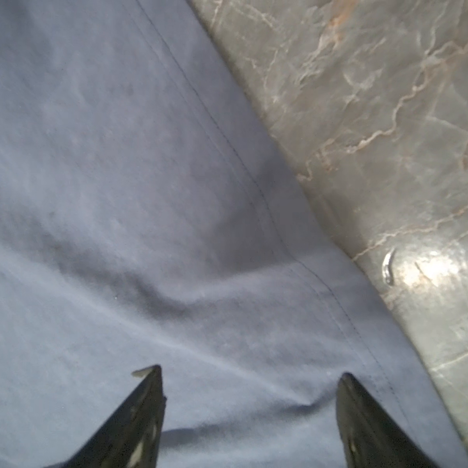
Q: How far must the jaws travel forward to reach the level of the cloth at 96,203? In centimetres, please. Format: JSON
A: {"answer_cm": 7.3}
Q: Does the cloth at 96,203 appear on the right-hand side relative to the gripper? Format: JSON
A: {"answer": false}
